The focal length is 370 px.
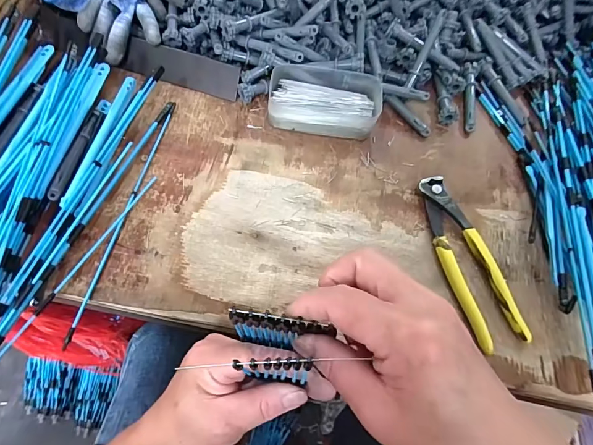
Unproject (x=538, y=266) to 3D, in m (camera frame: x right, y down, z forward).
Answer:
(0.231, 0.042, 0.371)

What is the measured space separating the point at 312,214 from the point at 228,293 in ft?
0.37

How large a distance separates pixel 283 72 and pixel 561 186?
0.31 m

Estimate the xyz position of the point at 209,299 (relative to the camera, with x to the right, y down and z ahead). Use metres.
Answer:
(-0.076, 0.066, 0.311)

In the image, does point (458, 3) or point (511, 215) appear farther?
point (458, 3)

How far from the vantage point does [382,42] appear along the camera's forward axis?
0.45m

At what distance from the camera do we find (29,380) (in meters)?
0.87

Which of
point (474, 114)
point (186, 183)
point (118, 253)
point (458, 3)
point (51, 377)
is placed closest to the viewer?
point (118, 253)

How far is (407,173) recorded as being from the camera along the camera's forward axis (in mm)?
401

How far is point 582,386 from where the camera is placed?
1.051 feet

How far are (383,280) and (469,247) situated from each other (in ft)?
0.72

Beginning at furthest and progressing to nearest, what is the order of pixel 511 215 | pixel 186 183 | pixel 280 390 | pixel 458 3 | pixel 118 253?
pixel 458 3, pixel 511 215, pixel 186 183, pixel 118 253, pixel 280 390

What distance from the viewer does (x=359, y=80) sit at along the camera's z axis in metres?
0.42

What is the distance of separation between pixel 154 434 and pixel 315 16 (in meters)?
0.43

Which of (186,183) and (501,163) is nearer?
(186,183)

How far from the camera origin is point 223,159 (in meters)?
0.38

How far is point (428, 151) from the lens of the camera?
420mm

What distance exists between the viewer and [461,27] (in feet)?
1.61

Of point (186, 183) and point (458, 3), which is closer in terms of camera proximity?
point (186, 183)

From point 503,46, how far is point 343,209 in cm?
32.5

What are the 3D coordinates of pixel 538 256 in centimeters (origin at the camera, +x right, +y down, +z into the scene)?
(23.5, 3.3, 37.7)

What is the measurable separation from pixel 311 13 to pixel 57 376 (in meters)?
0.98

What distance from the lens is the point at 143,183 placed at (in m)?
0.35
